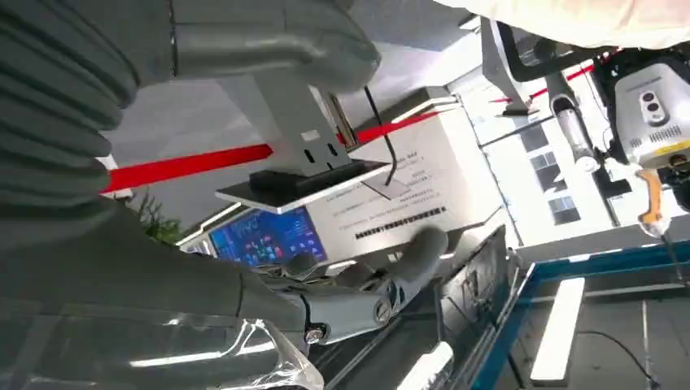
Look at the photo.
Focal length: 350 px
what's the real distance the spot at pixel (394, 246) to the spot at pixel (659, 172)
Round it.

I'd say 508 centimetres.

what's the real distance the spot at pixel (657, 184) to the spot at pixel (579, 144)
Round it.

I'd say 32 centimetres.

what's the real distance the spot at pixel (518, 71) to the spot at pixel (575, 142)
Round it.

I'd say 106 centimetres.

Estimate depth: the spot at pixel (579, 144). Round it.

Looks like 158 centimetres.

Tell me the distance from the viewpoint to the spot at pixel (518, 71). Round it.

Its depth is about 76 centimetres.

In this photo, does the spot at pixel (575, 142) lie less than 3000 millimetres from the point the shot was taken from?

yes

